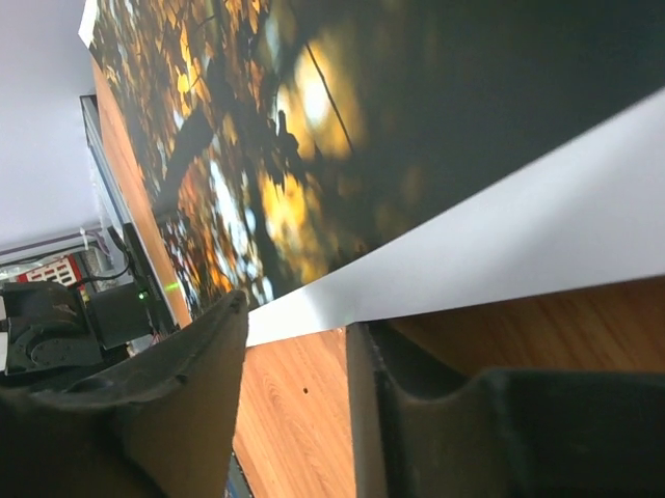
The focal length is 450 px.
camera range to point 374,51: 4.0 inches
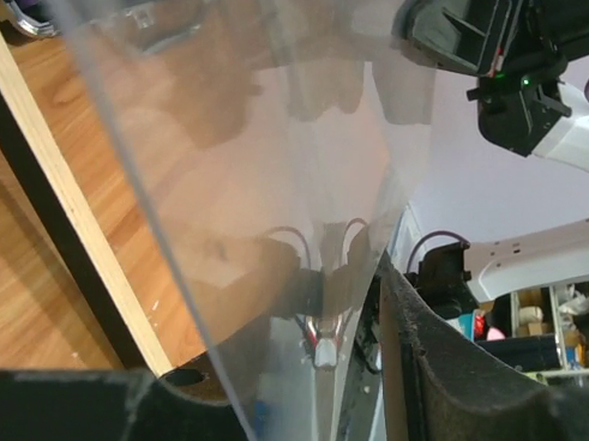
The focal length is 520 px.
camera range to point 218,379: 2.9 inches
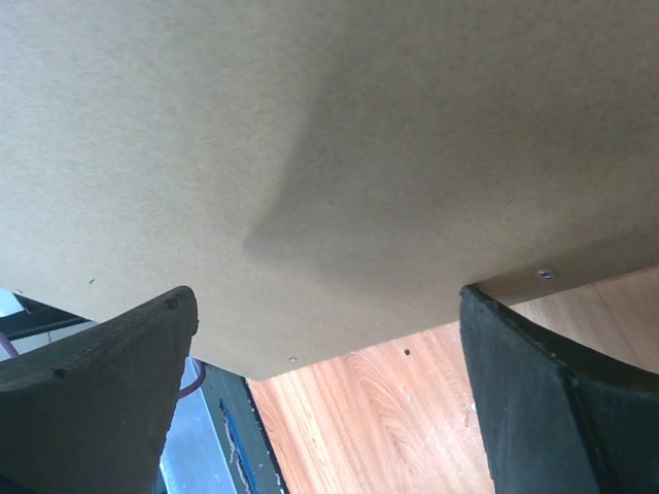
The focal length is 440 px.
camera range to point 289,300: 7.4 inches
